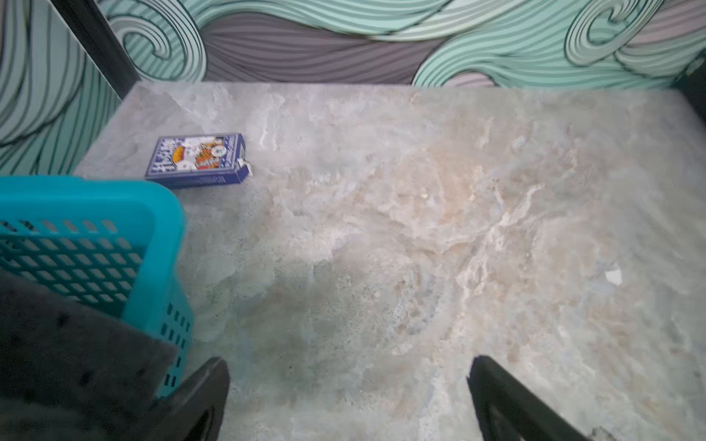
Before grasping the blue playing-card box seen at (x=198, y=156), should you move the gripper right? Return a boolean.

False

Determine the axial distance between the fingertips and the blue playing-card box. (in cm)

20.4 centimeters

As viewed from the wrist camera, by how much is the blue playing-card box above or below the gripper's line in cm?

2.8 centimeters up

